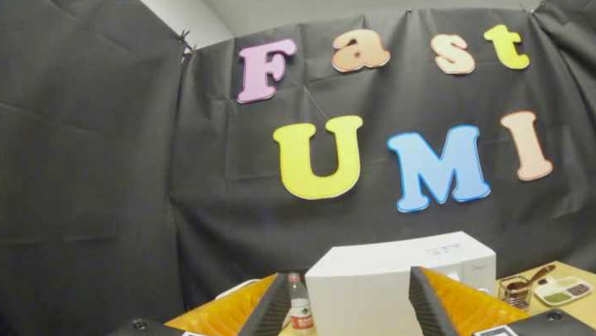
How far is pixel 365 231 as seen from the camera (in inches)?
36.30

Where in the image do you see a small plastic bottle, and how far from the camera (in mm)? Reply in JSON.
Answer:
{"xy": [300, 305], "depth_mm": 670}

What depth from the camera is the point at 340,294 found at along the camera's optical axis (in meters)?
0.550

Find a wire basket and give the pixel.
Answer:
[517,292]

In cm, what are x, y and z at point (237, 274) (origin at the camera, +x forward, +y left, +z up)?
(101.0, 26.1, -49.1)

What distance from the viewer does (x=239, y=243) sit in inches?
40.04

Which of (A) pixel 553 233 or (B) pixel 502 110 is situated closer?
(A) pixel 553 233

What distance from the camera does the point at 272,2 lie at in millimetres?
2327

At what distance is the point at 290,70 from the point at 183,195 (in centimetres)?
79.7

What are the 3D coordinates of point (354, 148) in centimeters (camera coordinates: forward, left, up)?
(98.1, -21.0, 8.3)

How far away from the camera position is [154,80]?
109.3 cm

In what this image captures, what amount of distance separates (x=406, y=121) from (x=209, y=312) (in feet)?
3.313

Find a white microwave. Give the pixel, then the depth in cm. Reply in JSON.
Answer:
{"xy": [399, 286], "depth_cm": 51.1}

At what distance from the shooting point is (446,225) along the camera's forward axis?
844mm

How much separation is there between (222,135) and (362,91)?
2.113 feet

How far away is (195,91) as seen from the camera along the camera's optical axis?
4.085 feet

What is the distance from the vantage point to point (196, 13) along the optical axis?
7.006 ft

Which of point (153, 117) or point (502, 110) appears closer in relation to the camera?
point (502, 110)

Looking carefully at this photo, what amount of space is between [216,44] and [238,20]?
1693 mm
